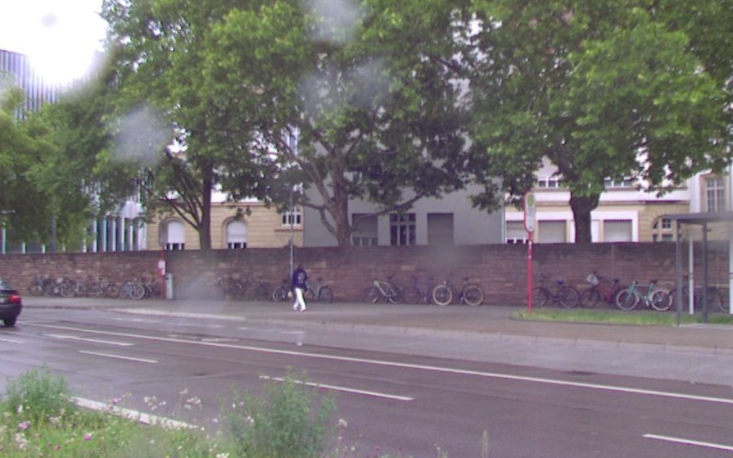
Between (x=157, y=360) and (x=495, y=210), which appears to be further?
(x=495, y=210)

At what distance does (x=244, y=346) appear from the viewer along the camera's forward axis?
61.1ft

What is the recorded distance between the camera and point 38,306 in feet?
122

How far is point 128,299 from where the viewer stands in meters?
39.7

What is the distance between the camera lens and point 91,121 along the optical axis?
34596 mm

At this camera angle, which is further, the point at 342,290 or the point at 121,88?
the point at 121,88

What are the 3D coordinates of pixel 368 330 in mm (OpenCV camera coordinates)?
(80, 2614, 21613)

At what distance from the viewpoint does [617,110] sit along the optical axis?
2060 cm

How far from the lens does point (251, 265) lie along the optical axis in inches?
1385

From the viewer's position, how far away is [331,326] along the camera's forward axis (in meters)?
22.8

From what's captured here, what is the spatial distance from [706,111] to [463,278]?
10.9m

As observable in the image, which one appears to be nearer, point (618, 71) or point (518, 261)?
point (618, 71)

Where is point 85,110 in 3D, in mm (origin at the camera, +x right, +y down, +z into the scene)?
(-11482, -4717, 34128)

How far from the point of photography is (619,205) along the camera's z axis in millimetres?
55870

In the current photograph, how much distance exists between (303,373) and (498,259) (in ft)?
58.0

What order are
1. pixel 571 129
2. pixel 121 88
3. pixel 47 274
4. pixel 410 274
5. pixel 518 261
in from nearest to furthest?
pixel 571 129, pixel 518 261, pixel 410 274, pixel 121 88, pixel 47 274

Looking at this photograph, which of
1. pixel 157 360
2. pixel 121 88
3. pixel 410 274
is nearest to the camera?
pixel 157 360

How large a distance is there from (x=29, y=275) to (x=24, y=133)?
11.9 meters

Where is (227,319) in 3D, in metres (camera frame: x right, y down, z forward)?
(-4.44, 2.83, 26.46)

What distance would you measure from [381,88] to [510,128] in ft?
13.0

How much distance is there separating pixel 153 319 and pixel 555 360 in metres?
18.3

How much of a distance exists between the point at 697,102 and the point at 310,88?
11.9m

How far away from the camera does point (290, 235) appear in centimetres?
5788
